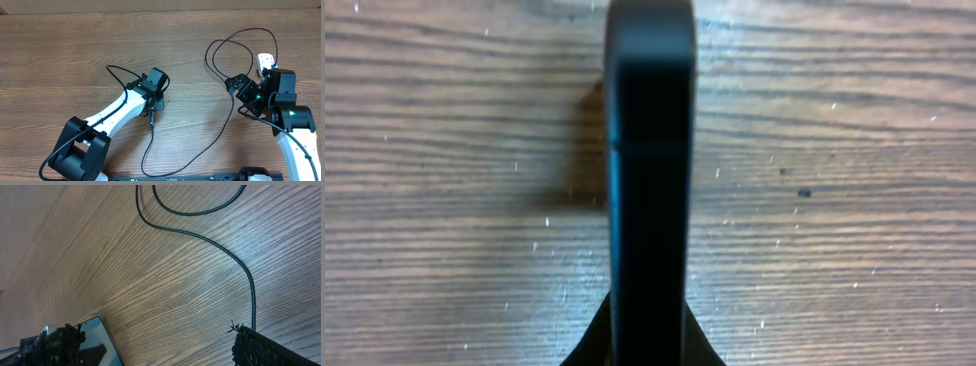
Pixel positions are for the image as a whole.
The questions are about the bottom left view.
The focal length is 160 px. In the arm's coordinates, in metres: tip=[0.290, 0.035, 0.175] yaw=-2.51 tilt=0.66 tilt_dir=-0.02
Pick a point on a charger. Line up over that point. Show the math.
Charger: pixel (249, 278)
Going straight down, the gripper lands at: (221, 293)
Gap right in the image ≈ 0.037 m
Gap up in the image ≈ 0.025 m
Image right, in the arm's axes = (cos(yaw), sin(yaw)) = (cos(-2.51), sin(-2.51)) = (-0.807, -0.590)
Image up, in the arm's axes = (-sin(yaw), cos(yaw)) = (0.590, -0.807)
Move = gap right × image right + gap up × image up = 0.037 × (-0.807, -0.590) + 0.025 × (0.590, -0.807) = (-0.015, -0.042) m
Target = tip + move = (0.290, 0.035) + (-0.015, -0.042) = (0.275, -0.007) m
Length of the move = √((-0.015)² + (-0.042)²) = 0.045 m
Lined up already (within 0.02 m)? 0.045 ≥ 0.02, so no
